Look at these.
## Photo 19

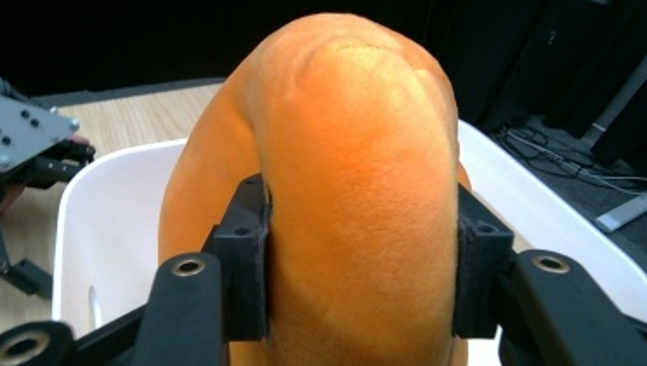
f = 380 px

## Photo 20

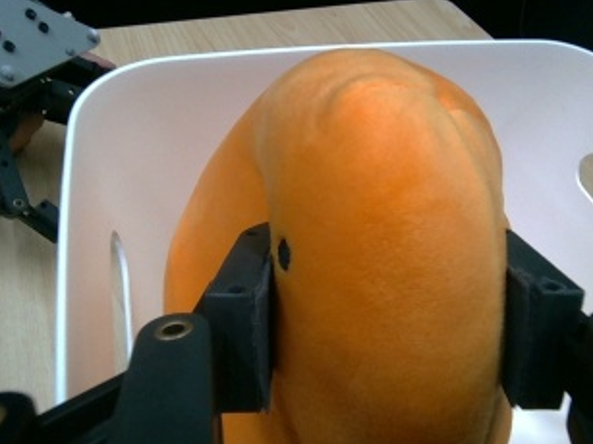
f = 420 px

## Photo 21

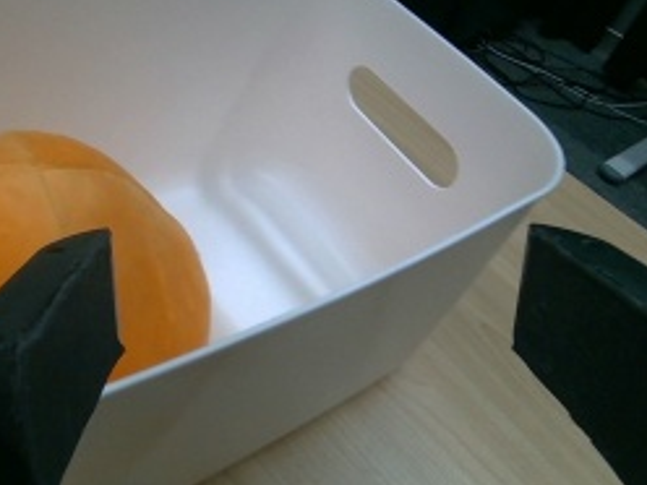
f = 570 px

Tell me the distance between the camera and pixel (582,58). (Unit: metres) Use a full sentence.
Relative to the camera, pixel (582,58) sits at a depth of 2.002 metres.
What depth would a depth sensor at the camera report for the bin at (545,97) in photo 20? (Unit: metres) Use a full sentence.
The camera's distance to the bin at (545,97) in photo 20 comes out to 0.230 metres.
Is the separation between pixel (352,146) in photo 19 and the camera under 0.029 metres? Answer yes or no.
No
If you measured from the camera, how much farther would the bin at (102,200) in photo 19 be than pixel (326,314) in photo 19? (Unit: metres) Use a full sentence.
The difference in camera distance, the bin at (102,200) in photo 19 minus pixel (326,314) in photo 19, is 0.120 metres.
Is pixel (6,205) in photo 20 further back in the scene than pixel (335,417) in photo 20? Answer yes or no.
Yes
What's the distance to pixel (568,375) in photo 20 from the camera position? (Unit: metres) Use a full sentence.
The depth at pixel (568,375) in photo 20 is 0.066 metres.
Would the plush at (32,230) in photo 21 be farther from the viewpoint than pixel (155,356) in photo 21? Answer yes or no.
No
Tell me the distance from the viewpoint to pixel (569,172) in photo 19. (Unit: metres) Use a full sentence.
Looking through the camera, pixel (569,172) in photo 19 is about 1.706 metres away.
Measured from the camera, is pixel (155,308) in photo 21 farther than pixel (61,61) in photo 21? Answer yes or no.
No
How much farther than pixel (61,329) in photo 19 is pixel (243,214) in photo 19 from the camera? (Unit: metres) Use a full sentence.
The depth of pixel (243,214) in photo 19 exceeds that of pixel (61,329) in photo 19 by 0.023 metres.
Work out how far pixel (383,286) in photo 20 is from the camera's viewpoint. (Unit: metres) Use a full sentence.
From the lens, pixel (383,286) in photo 20 is about 0.065 metres away.
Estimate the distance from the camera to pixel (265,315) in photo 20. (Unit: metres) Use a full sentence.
In camera coordinates, pixel (265,315) in photo 20 has a depth of 0.076 metres.
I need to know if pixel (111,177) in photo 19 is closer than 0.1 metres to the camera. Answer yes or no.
No
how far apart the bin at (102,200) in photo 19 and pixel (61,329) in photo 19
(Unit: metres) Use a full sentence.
The vector from the bin at (102,200) in photo 19 to pixel (61,329) in photo 19 has a length of 0.156 metres.
